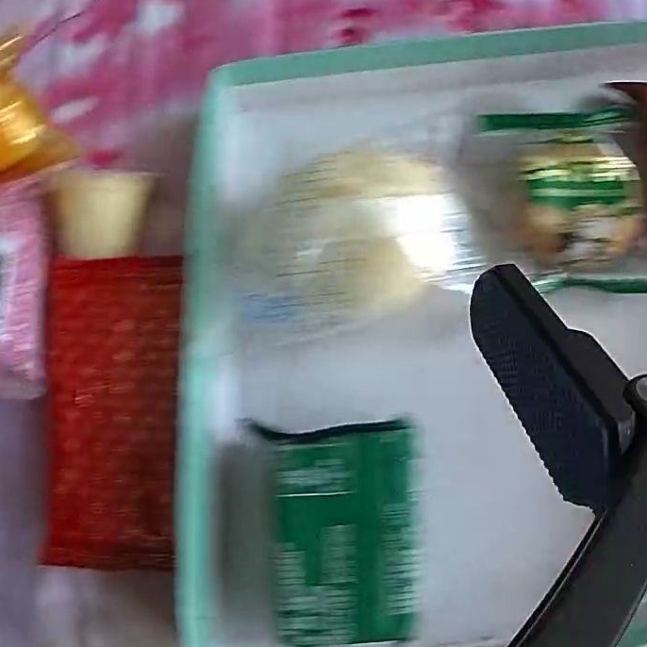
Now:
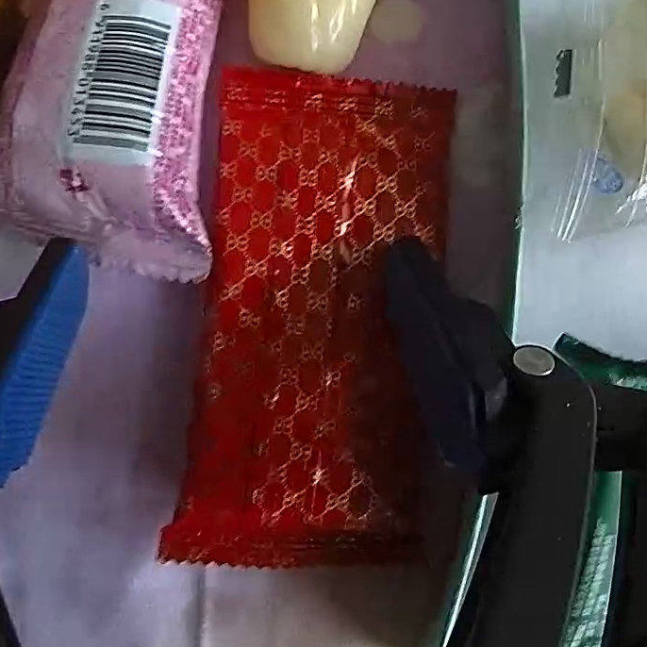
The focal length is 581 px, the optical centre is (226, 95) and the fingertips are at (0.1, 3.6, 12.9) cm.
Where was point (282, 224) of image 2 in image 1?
[87, 362]
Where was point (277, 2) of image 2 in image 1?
[72, 229]
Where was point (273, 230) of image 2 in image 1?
[83, 366]
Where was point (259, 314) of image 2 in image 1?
[79, 413]
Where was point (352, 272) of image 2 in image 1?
[134, 381]
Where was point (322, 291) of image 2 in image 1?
[116, 395]
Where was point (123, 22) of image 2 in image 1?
out of view
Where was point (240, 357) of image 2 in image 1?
[70, 441]
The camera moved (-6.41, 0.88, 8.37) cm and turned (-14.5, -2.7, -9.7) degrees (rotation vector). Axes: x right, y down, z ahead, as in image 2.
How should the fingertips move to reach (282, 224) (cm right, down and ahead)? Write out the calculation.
In image 1: (87, 362)
Lens distortion: too large to triangulate
Depth ≈ 12.4 cm
Right of the camera = (x - centre x) × depth / focal length = (282 - 226) × 12.4 / 581 = 1.2 cm
Down from the camera = (y - centre y) × depth / focal length = (224 - 95) × 12.4 / 581 = 2.8 cm
Offset = (right, down, depth) - fingertips = (1.2, 2.8, 12.4) - (0.1, 3.6, 12.9) = (1.1, -0.8, -0.5) cm
Between the fingers? yes
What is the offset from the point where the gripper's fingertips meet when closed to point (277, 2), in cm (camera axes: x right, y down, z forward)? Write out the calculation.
In image 1: (72, 229)
Lens distortion: small
Corrected for the turn = (72, 229) rotated by (14.5, 2.7, 9.7) degrees = (96, 55)
Shift in x = 96 - 277 = -181 px
Pixels from centre = 96 - 226 = -130 px
Depth = (focal length × move right - pixels from centre × move ahead) / shift = (581 × (-6.41) - (-130) × 8.37) / (-181) = (-3724.21 - (-1088.1)) / (-181) = -2636.11 / (-181) = 14.6 cm
Right of the camera = (x - centre x) × depth / focal length = (277 - 226) × 14.6 / 581 = 1.3 cm
Down from the camera = (y - centre y) × depth / focal length = (2 - 95) × 14.6 / 581 = -2.3 cm
Offset = (right, down, depth) - fingertips = (1.3, -2.3, 14.6) - (0.1, 3.6, 12.9) = (1.2, -5.9, 1.7) cm
Between the fingers? no
